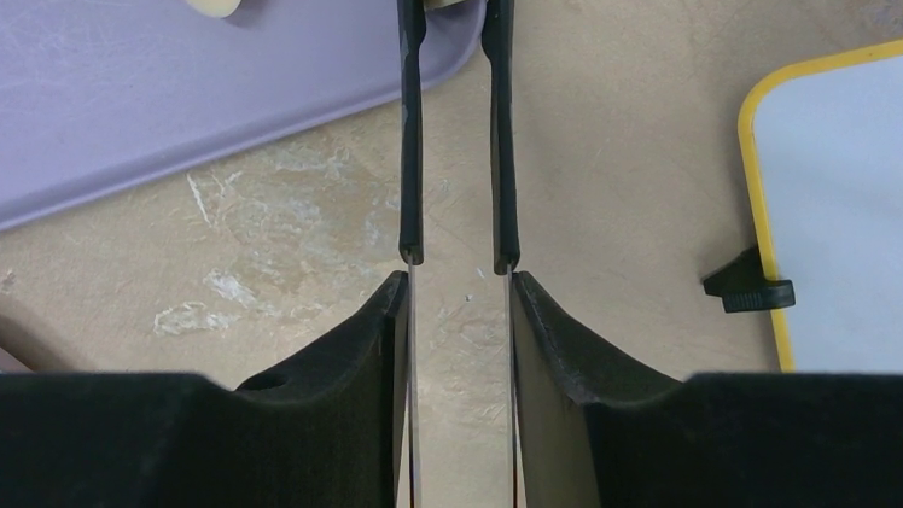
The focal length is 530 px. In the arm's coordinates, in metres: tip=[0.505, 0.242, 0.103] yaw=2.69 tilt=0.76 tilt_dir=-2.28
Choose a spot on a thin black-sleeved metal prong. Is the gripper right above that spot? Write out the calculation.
Thin black-sleeved metal prong: at (497, 30)
Where the gripper would land: (418, 230)
Offset right in the image ≈ 0.014 m
Offset up in the image ≈ 0.071 m
Image right, in the arm's axes = (cos(yaw), sin(yaw)) = (cos(2.69), sin(2.69)) = (-0.900, 0.436)
Image up, in the arm's axes = (-sin(yaw), cos(yaw)) = (-0.436, -0.900)
Move = offset right × image right + offset up × image up = 0.014 × (-0.900, 0.436) + 0.071 × (-0.436, -0.900) = (-0.044, -0.058) m
Target = tip + move = (0.505, 0.242) + (-0.044, -0.058) = (0.461, 0.184) m
Distance to move = √((-0.044)² + (-0.058)²) = 0.073 m
Lined up (within 0.02 m)? 0.073 ≥ 0.02, so no
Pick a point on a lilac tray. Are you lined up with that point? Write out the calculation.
Lilac tray: at (110, 88)
Where the gripper would land: (418, 230)
Offset right in the image ≈ -0.112 m
Offset up in the image ≈ 0.059 m
Image right, in the arm's axes = (cos(yaw), sin(yaw)) = (cos(2.69), sin(2.69)) = (-0.900, 0.436)
Image up, in the arm's axes = (-sin(yaw), cos(yaw)) = (-0.436, -0.900)
Move = offset right × image right + offset up × image up = -0.112 × (-0.900, 0.436) + 0.059 × (-0.436, -0.900) = (0.075, -0.102) m
Target = tip + move = (0.505, 0.242) + (0.075, -0.102) = (0.580, 0.140) m
Distance to move = √(0.075² + (-0.102)²) = 0.127 m
Lined up (within 0.02 m)? 0.127 ≥ 0.02, so no
